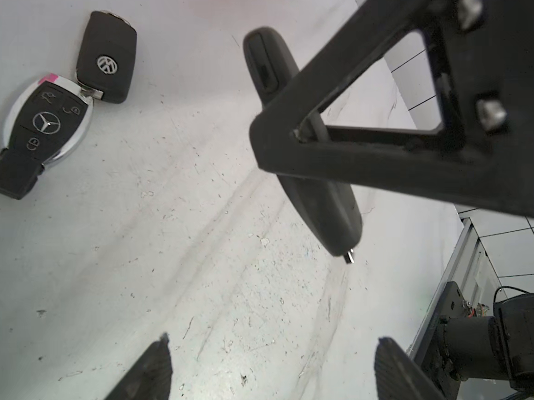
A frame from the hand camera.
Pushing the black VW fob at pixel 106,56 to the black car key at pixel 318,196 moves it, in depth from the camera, closer
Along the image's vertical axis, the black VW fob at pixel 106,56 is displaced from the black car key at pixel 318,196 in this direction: up.
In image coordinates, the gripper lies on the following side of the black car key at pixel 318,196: left.
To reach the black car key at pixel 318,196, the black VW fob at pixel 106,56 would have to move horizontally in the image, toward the right.
